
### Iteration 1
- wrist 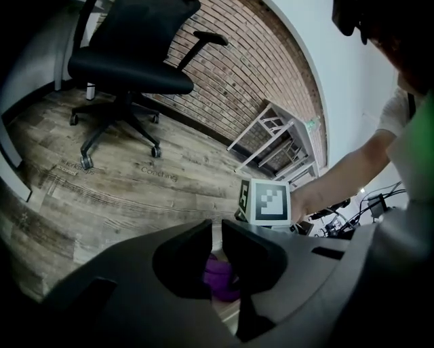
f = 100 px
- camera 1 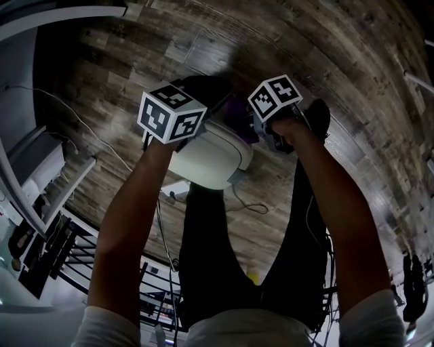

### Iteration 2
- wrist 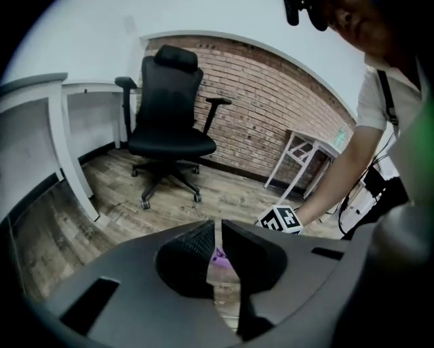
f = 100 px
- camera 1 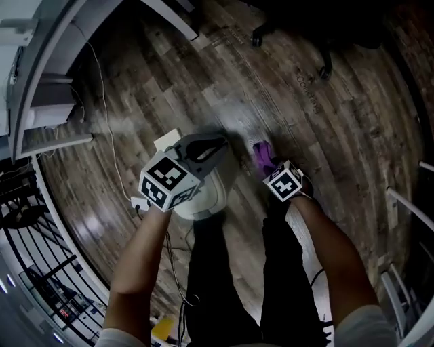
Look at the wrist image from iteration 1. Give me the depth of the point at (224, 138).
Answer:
1.246 meters
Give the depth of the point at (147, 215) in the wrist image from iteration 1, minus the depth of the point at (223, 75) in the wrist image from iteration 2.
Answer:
-0.423 meters
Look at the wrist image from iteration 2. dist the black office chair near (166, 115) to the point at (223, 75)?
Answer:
0.693 meters
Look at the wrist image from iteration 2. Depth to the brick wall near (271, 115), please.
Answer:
0.932 meters
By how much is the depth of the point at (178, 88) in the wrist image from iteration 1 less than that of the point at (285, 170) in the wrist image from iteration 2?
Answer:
0.842 meters
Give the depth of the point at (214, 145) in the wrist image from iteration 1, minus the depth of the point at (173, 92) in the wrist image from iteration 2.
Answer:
0.461 meters
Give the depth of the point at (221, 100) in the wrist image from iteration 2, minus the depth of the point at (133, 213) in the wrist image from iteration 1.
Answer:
0.216 meters
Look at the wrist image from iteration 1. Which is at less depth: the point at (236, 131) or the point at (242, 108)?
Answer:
The point at (242, 108)
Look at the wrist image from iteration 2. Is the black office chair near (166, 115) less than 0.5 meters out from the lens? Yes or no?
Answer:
No
